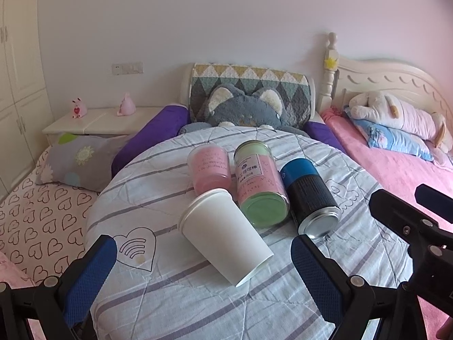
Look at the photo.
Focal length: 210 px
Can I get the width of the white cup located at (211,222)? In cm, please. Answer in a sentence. A grasp on the white cup located at (211,222) requires a jaw opening of about 6 centimeters.
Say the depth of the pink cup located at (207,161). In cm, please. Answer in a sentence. The distance from the camera to the pink cup located at (207,161) is 30 centimeters.
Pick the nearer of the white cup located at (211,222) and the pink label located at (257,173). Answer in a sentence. Looking at the white cup located at (211,222) and the pink label located at (257,173), the camera sits closer to the white cup.
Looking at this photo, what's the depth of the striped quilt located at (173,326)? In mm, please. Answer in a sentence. The depth of the striped quilt located at (173,326) is 164 millimeters.
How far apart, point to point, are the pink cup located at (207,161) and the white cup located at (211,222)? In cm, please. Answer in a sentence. Measured in 3D, the distance from the pink cup located at (207,161) to the white cup located at (211,222) is 12 centimeters.
